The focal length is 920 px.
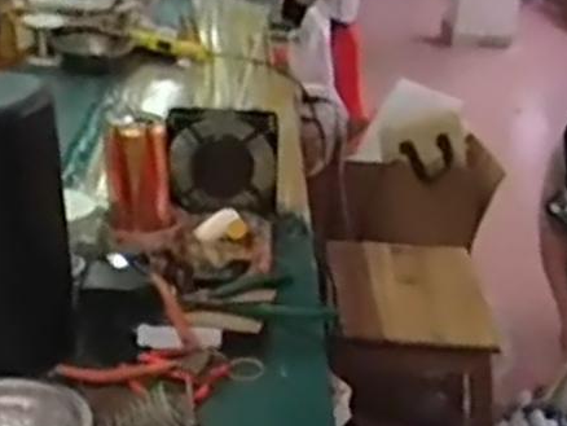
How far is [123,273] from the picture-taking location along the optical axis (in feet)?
2.646

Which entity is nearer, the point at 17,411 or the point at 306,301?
the point at 17,411

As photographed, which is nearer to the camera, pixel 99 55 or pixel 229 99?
pixel 229 99

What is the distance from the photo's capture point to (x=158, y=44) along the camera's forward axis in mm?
1759

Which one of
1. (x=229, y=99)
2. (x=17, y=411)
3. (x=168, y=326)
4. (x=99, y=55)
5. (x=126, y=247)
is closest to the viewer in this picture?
(x=17, y=411)

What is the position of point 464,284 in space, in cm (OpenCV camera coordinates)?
(31.4, 12.3, 158.5)

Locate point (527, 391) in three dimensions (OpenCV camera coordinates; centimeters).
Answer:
(54.6, 39.9, 200.0)

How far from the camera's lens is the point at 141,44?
1766 mm

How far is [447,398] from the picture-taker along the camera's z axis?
6.133ft

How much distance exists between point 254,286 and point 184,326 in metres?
0.133

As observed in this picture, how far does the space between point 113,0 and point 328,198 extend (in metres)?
0.571

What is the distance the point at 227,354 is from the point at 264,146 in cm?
34.0

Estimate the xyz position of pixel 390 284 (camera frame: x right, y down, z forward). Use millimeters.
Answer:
(188, 125, 1624)

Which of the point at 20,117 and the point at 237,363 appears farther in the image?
the point at 237,363

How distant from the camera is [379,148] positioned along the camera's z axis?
2.308 metres

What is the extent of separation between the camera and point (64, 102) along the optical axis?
65.12 inches

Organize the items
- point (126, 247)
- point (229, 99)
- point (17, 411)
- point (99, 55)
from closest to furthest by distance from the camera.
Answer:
point (17, 411), point (126, 247), point (229, 99), point (99, 55)

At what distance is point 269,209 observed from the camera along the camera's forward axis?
109.7cm

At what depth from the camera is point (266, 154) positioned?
1073mm

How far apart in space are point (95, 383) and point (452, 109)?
1621 millimetres

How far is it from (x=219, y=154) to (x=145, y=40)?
0.747 m

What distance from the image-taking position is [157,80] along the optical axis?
1770 mm

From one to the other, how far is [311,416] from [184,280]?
25.7cm
